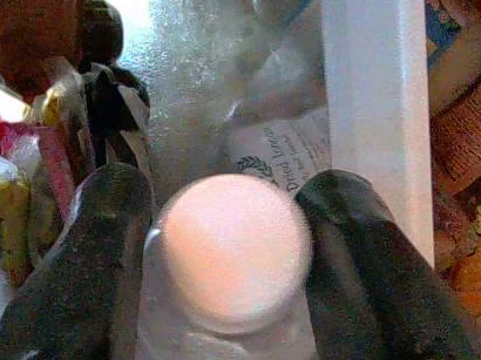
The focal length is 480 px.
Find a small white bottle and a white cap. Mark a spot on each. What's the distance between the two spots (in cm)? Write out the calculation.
Small white bottle: pixel (224, 311), depth: about 8.7 cm
White cap: pixel (235, 232), depth: about 9.0 cm
Difference across the image: about 1.4 cm
Depth difference = 9.0 - 8.7 = 0.3 cm
Straight-line distance = sqrt(difference across the image^2 + depth difference^2) = sqrt(1.4^2 + 0.3^2) = 1.4 cm
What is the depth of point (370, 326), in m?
0.065
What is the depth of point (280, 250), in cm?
8.8
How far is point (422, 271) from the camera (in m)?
0.068
